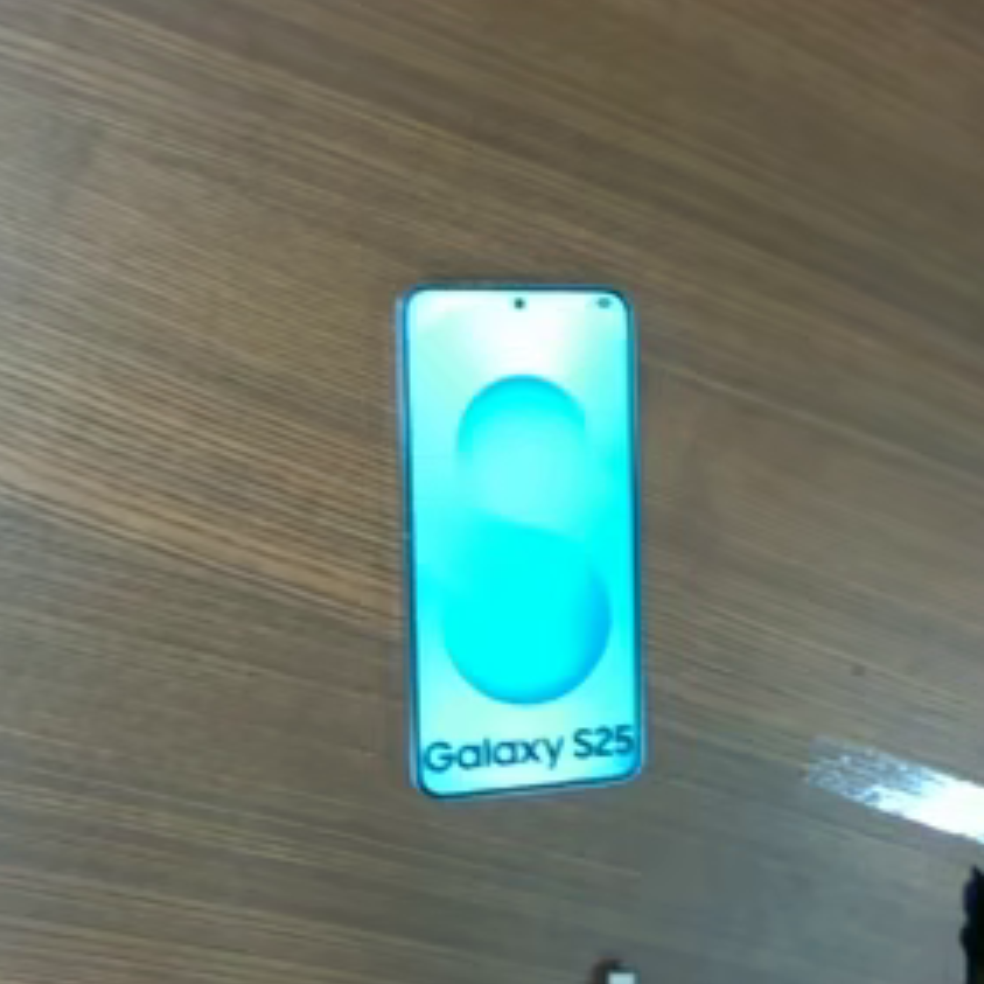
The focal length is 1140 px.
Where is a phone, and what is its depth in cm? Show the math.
Location: (516, 351)
Edges: (514, 290), (529, 790)
Size in the image = √((529 - 514)² + (790 - 290)²) = 500 px
Actual size ≈ 14.4 cm
Distance = focal length · actual size / size in the image = 1140 · 14.4 / 500 = 32.8 cm
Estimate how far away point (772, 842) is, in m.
0.36
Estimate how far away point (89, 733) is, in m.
0.30
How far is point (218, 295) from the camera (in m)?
0.31
